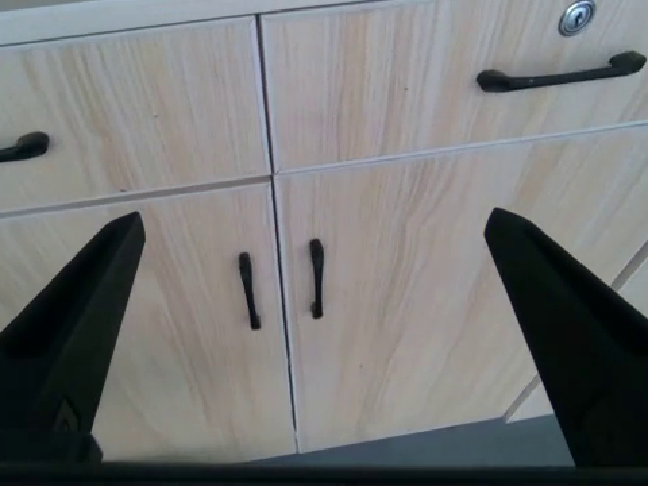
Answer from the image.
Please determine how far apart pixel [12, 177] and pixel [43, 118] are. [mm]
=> roughly 67 millimetres
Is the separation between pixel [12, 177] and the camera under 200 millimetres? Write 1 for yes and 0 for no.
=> 0
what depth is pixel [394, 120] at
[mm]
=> 401 millimetres or so.
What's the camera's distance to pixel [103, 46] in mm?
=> About 278 millimetres.
